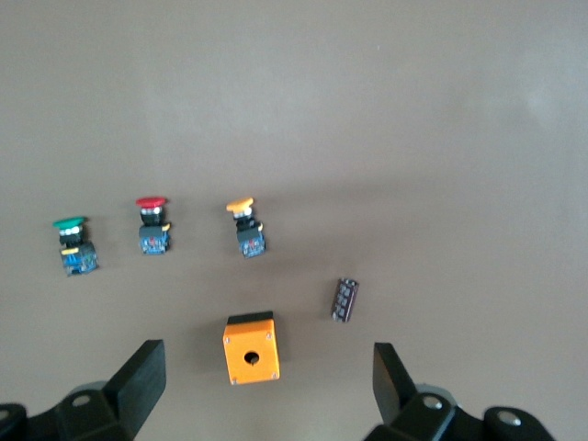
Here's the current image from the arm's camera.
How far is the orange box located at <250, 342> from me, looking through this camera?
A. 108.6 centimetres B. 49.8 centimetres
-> B
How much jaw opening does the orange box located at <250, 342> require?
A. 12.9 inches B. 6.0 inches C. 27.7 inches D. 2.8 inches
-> D
